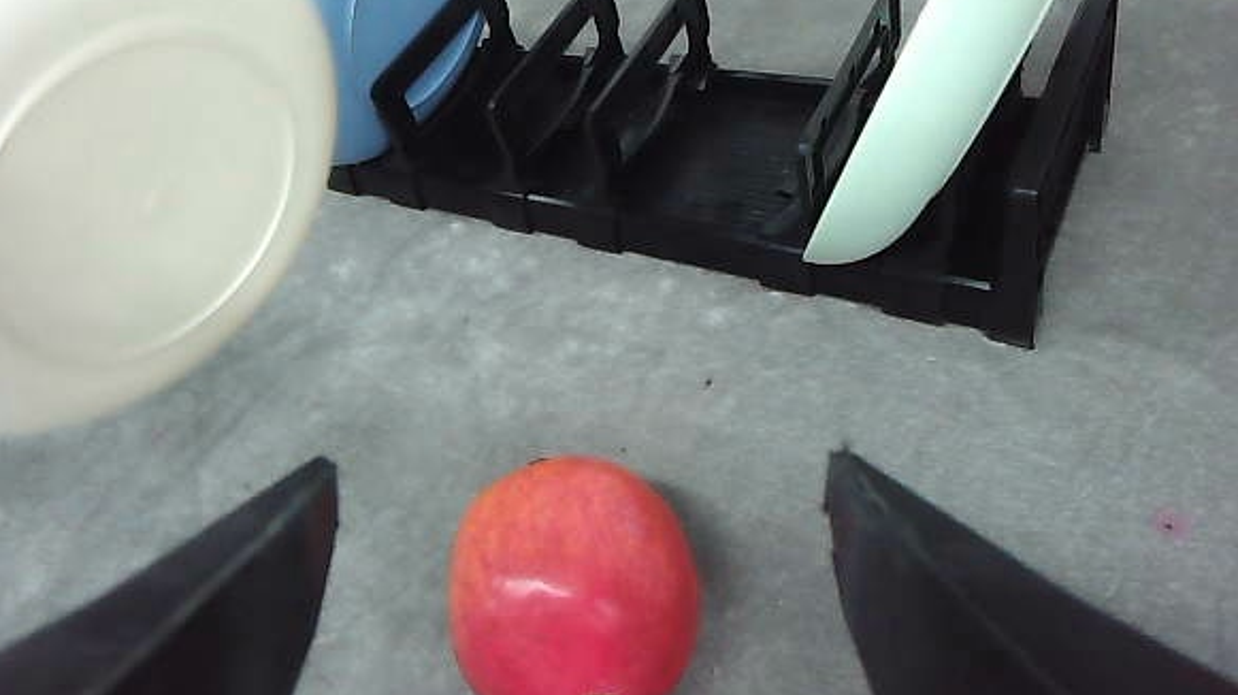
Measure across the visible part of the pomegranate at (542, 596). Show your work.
Physical size ≈ 7.4 cm
Edge pixels: (450, 596), (699, 596)
Size in the image = 699 − 450 = 249 px
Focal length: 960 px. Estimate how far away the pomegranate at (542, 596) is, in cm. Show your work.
Depth = focal length × physical size / size in the image = 960 × 7.4 / 249 = 28.5 cm
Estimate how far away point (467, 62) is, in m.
0.522
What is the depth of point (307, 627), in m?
0.114
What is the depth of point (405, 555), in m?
0.367
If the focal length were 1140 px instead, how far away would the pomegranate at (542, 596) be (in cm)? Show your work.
Depth = focal length × physical size / size in the image = 1140 × 7.4 / 249 = 33.9 cm
